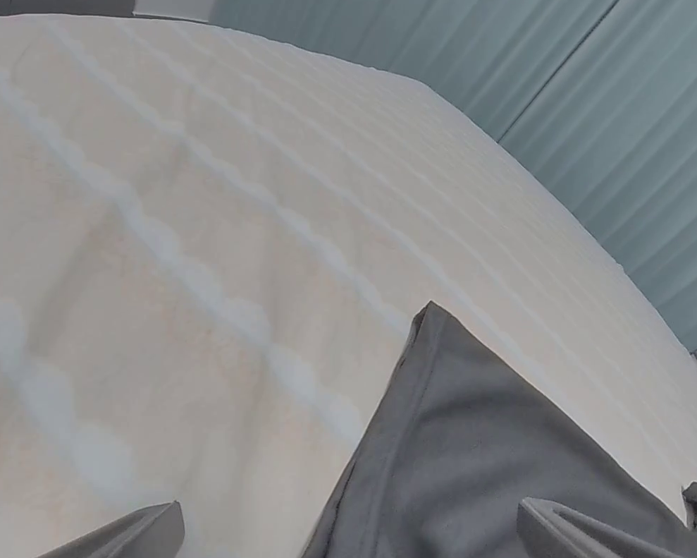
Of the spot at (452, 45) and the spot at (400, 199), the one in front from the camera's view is the spot at (400, 199).
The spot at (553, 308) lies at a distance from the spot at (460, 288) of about 17 centimeters.
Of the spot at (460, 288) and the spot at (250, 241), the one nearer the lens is the spot at (250, 241).
